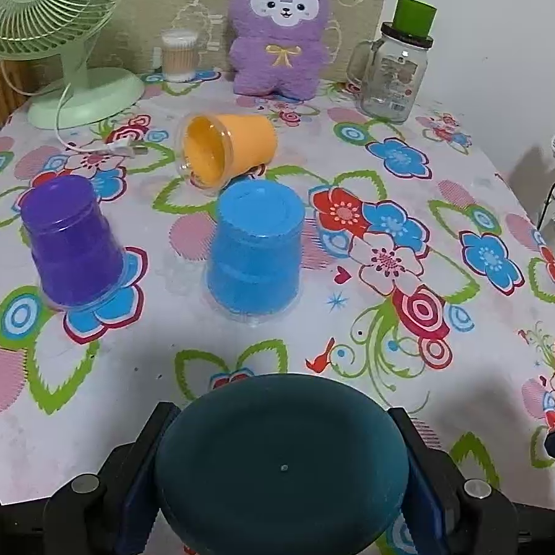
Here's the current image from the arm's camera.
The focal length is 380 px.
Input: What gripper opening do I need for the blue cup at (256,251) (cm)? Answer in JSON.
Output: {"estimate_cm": 5.8}
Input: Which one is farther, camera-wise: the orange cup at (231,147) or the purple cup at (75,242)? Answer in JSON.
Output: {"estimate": "orange cup"}
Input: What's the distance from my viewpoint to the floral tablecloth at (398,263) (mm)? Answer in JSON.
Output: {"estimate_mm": 323}
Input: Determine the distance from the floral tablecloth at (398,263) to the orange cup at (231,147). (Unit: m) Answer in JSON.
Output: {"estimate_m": 0.176}
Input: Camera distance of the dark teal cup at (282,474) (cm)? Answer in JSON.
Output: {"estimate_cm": 7.4}
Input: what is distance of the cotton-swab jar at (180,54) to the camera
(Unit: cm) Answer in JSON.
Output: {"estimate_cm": 44.2}
